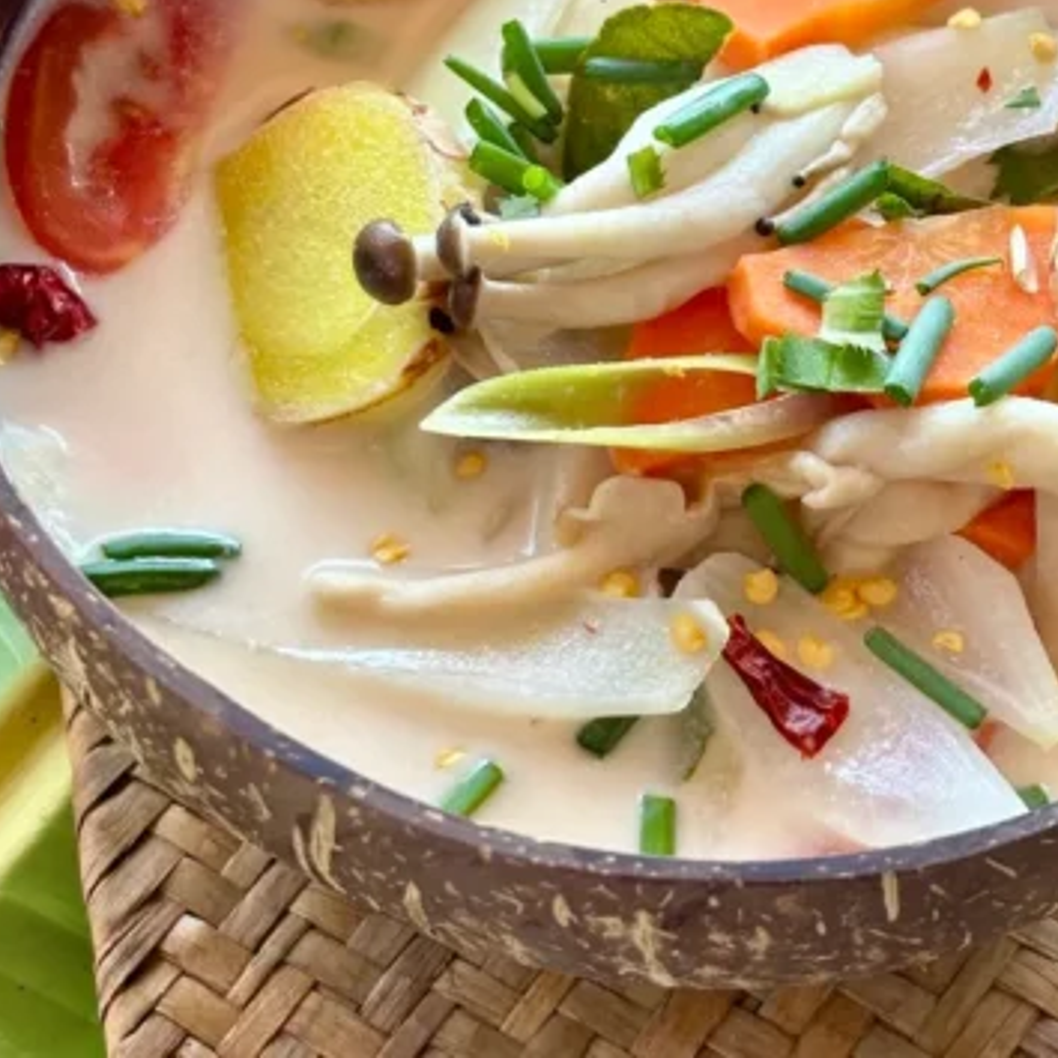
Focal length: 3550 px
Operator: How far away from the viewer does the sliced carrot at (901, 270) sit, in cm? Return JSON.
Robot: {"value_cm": 33.2}
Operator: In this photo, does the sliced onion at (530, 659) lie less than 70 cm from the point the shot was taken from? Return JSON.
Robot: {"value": true}
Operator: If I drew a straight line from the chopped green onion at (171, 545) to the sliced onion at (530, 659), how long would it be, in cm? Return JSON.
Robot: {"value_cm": 3.5}
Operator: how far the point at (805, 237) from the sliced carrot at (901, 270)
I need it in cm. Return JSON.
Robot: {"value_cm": 1.0}
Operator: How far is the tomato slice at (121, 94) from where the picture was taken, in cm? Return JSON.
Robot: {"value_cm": 35.5}
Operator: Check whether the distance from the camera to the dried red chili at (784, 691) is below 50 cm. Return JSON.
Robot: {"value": true}
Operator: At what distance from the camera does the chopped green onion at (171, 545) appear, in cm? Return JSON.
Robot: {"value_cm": 32.3}
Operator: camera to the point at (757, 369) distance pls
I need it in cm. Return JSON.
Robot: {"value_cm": 31.9}
